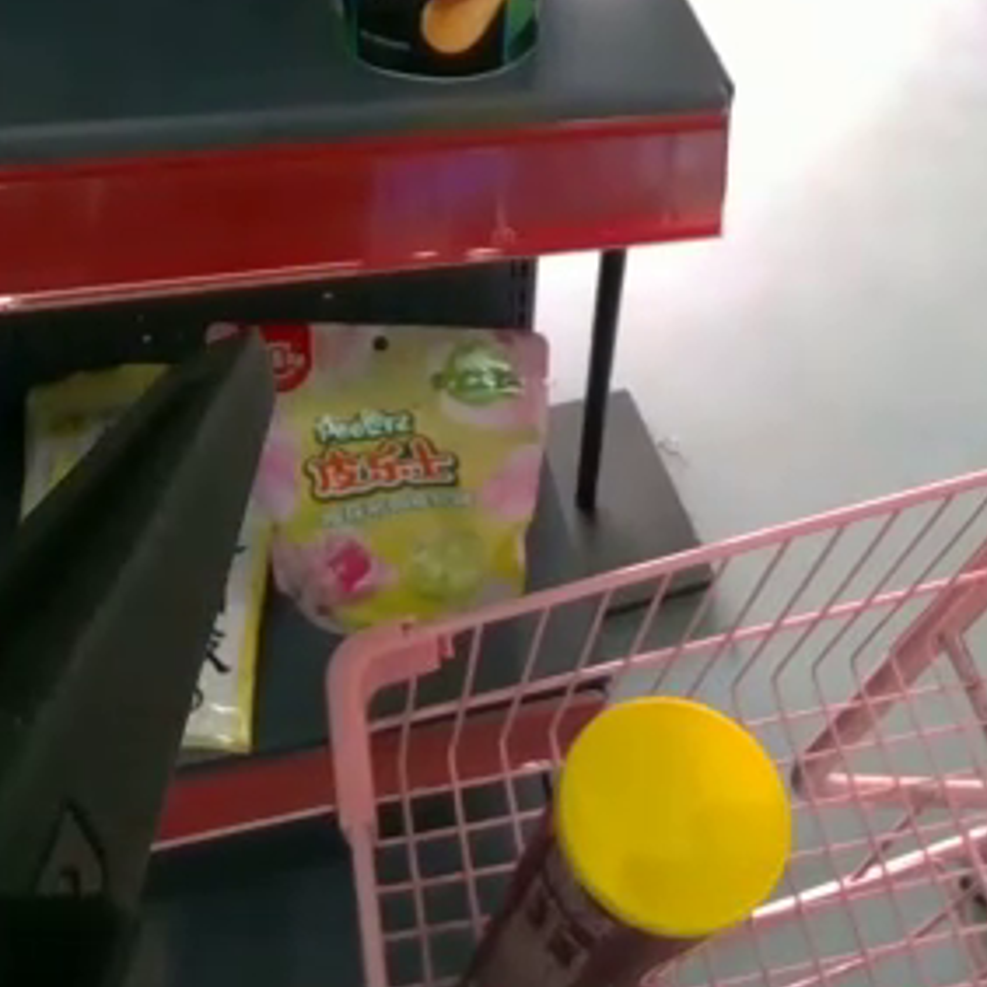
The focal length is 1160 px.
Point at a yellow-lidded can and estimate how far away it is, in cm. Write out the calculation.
Pixel: (649, 866)
Edge pixels: (542, 833), (736, 922)
Apparent size = √((736 - 542)² + (922 - 833)²) = 213 px
Actual size ≈ 5.8 cm
Distance from the camera = focal length · actual size / apparent size = 1160 · 5.8 / 213 = 31.6 cm
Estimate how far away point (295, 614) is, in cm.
67.0
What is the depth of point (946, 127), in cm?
194.3
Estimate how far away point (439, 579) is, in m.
0.635
